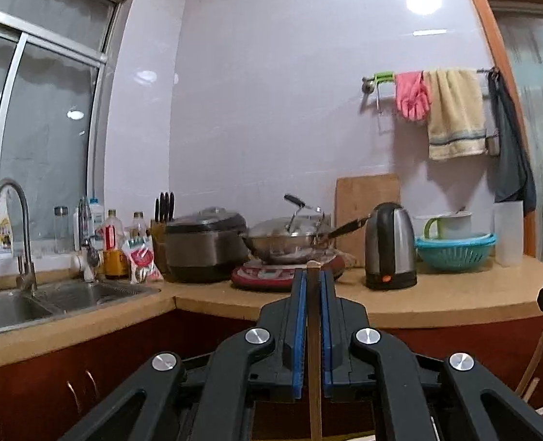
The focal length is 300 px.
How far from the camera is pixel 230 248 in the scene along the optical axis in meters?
1.030

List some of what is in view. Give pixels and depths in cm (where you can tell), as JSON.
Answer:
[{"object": "wooden chopstick", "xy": [316, 405]}, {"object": "hob", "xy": [255, 277], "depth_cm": 86.1}, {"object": "L-shaped counter", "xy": [449, 304], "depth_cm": 54.7}]

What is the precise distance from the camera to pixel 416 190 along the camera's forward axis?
1057mm

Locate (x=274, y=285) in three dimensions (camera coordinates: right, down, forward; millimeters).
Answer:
(7, 181, 821)

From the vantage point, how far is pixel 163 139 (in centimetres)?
158.9

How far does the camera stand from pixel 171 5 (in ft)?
5.001

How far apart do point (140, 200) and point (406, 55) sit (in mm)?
1427

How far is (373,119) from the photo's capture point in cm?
112.3

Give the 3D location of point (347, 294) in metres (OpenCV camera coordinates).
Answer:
(0.194, 0.196, 0.750)

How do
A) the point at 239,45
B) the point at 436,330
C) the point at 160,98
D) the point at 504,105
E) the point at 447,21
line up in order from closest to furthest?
the point at 436,330 < the point at 504,105 < the point at 447,21 < the point at 239,45 < the point at 160,98

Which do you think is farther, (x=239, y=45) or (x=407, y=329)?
(x=239, y=45)

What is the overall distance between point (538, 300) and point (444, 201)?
1020 millimetres

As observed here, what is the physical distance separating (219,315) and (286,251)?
283 millimetres

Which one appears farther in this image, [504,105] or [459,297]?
[504,105]

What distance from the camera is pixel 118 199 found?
1.308 meters

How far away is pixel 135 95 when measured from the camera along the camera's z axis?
1384 mm

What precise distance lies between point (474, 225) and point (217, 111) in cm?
132.3

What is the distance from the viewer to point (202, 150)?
151.7 cm
